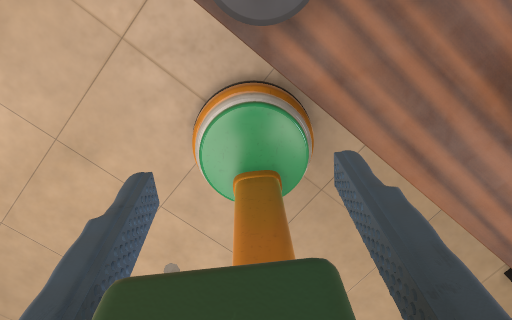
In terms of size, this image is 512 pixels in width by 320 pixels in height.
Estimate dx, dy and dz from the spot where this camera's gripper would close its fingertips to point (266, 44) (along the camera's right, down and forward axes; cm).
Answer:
(1.7, -13.7, 24.3)

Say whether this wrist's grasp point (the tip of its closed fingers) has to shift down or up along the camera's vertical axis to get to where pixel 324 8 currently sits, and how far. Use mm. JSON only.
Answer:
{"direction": "up", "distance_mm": 172}

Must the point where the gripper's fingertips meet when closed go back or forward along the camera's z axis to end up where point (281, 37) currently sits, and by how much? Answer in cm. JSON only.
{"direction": "forward", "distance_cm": 24.0}

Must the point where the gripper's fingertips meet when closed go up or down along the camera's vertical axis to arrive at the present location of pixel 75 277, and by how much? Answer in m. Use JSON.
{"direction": "down", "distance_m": 0.024}

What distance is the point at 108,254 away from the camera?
0.362ft

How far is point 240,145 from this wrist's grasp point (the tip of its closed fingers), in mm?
986

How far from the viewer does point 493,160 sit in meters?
0.48

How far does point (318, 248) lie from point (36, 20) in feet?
4.34

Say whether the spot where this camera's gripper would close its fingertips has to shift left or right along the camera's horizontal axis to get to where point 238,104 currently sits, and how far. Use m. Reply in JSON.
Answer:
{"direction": "left", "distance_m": 0.048}

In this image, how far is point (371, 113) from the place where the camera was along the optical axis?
44.7cm

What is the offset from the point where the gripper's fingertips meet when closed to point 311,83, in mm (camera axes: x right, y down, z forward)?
(70, -97, 262)

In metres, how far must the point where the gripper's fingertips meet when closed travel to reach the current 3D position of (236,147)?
0.99

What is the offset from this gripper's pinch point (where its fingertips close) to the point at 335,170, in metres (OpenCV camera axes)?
(0.040, -0.004, -0.005)

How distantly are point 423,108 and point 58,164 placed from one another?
1.32 metres

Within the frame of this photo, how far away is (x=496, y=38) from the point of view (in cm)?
41.7

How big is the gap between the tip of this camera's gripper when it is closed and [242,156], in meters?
1.00

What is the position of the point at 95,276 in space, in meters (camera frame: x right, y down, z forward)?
(-0.044, 0.032, 0.101)

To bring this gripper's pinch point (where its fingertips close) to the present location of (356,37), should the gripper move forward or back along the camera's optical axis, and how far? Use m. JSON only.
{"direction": "forward", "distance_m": 0.243}

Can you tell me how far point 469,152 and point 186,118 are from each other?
1.00m

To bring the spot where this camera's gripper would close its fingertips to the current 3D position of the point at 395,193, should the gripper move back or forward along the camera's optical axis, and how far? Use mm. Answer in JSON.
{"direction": "back", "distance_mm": 44}
